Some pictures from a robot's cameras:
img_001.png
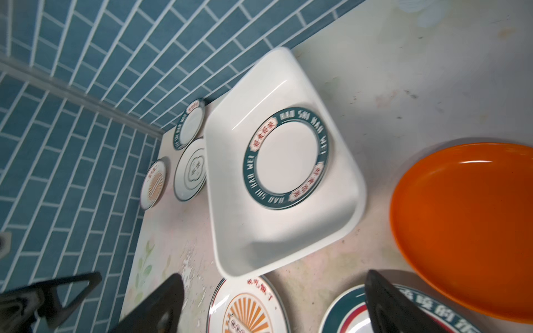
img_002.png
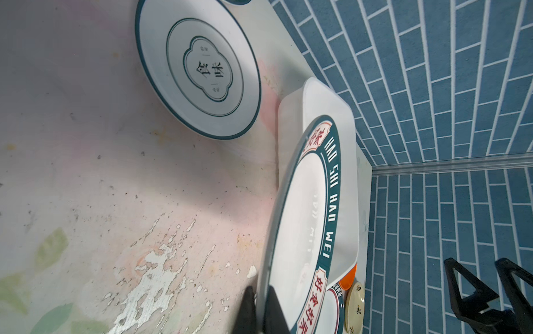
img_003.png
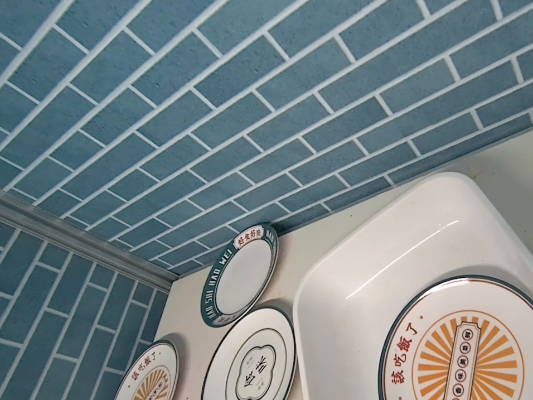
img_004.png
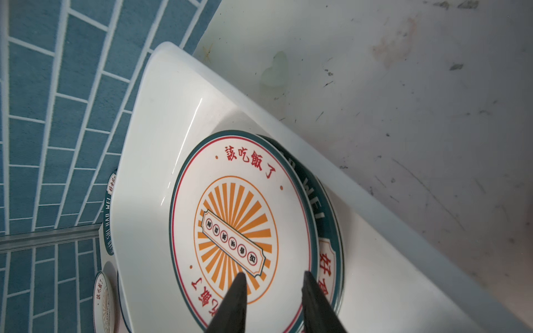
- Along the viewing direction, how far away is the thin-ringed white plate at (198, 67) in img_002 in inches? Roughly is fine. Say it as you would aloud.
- eleven inches
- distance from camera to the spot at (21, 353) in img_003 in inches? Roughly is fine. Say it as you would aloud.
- twenty-nine inches
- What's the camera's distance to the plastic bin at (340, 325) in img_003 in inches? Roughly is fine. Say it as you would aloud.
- eighteen inches
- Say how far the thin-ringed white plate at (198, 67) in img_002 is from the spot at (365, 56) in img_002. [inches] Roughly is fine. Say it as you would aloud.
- sixteen inches
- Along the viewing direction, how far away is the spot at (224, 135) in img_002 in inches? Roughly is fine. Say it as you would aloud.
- eleven inches
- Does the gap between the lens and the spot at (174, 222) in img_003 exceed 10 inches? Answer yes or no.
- yes
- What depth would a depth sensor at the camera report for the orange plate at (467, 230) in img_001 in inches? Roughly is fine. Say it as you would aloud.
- eight inches
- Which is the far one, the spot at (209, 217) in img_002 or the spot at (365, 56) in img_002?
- the spot at (365, 56) in img_002
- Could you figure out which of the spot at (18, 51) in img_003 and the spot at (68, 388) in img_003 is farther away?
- the spot at (68, 388) in img_003
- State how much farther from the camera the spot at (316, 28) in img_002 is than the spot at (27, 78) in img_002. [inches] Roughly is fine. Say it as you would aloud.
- twelve inches
